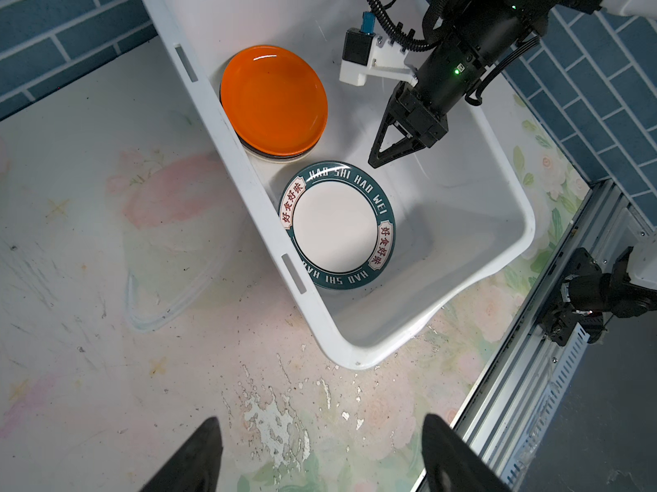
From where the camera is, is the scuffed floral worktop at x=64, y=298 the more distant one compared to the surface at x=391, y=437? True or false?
False.
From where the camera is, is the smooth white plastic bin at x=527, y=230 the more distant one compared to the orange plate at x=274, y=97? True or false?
False.
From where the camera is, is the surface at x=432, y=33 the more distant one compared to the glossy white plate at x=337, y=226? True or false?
False.
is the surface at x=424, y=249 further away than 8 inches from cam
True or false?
True.
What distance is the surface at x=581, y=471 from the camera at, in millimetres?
~477 millimetres.
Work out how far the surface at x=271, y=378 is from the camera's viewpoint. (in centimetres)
~35.9 centimetres.
